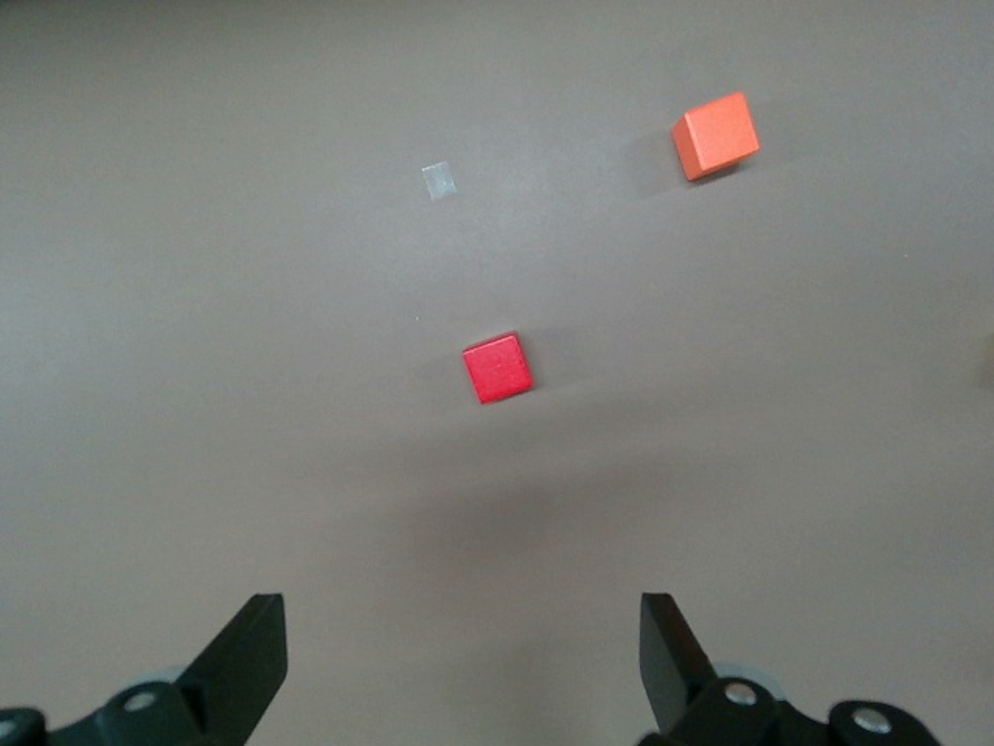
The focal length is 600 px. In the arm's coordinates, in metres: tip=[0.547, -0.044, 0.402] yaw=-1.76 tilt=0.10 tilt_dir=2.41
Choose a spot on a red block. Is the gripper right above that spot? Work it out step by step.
Red block: at (494, 361)
Where the gripper would land: (511, 378)
Offset right in the image ≈ -0.015 m
Offset up in the image ≈ 0.015 m
Image right, in the arm's axes = (cos(yaw), sin(yaw)) = (cos(-1.76), sin(-1.76)) = (-0.188, -0.982)
Image up, in the arm's axes = (-sin(yaw), cos(yaw)) = (0.982, -0.188)
Move = offset right × image right + offset up × image up = -0.015 × (-0.188, -0.982) + 0.015 × (0.982, -0.188) = (0.018, 0.012) m
Target = tip + move = (0.547, -0.044) + (0.018, 0.012) = (0.565, -0.032) m
Length of the move = √(0.018² + 0.012²) = 0.022 m
Lined up (within 0.02 m)? 0.022 ≥ 0.02, so no
